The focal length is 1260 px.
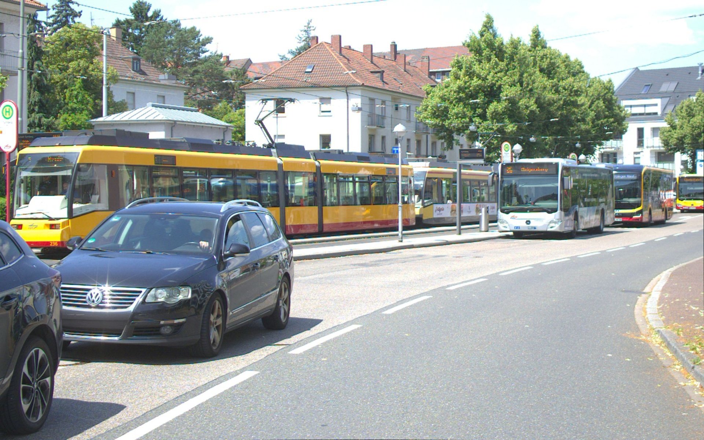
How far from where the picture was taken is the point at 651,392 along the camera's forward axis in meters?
10.3

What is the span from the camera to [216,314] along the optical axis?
11.8m

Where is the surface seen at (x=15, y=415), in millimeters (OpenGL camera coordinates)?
(-2058, -1226, -7729)

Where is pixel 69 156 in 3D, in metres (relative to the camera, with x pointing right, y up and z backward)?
(-7.41, 1.55, -33.21)

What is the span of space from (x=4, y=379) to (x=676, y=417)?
4.62 meters

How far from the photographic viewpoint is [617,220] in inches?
2181

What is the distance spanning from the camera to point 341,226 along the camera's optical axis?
4820 centimetres

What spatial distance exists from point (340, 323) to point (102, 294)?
15.1ft

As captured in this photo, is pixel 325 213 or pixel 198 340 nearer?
pixel 198 340

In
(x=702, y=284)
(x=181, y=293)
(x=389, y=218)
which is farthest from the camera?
(x=389, y=218)

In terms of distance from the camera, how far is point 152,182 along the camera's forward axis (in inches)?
1566

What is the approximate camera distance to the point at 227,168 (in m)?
44.5

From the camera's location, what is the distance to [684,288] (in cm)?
2268

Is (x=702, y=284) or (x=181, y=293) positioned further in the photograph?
(x=702, y=284)

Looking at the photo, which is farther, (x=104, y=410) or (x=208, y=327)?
(x=208, y=327)

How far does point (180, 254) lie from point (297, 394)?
10.1ft

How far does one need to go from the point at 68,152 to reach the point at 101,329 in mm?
22400

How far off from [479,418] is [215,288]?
379 centimetres

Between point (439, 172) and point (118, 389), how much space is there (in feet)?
168

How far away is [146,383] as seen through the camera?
10.3 m

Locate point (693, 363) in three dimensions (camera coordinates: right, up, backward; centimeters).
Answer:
(324, -139, -1184)

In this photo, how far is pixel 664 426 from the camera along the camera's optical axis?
28.5 feet

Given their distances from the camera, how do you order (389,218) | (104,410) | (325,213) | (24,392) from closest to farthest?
(24,392) → (104,410) → (325,213) → (389,218)
